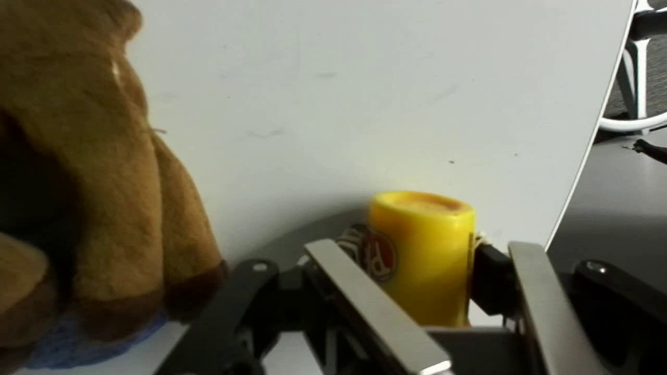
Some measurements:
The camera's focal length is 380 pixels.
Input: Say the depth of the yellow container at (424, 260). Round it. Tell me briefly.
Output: The yellow container at (424, 260) sits 13 cm from the camera.
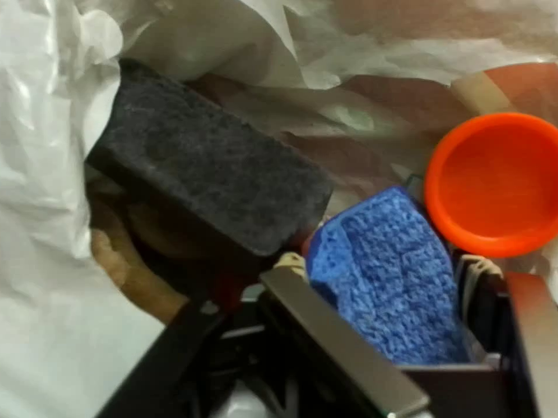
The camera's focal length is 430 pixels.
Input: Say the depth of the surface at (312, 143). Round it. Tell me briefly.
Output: The surface at (312, 143) sits 22 cm from the camera.
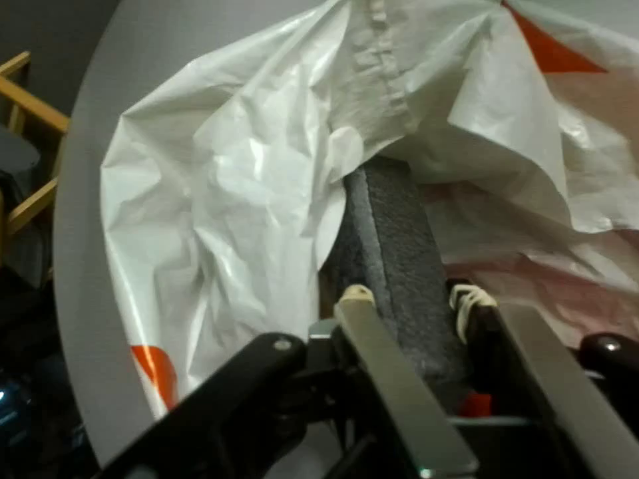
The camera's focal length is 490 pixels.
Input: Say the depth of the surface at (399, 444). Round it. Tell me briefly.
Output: The surface at (399, 444) sits 8 cm from the camera.
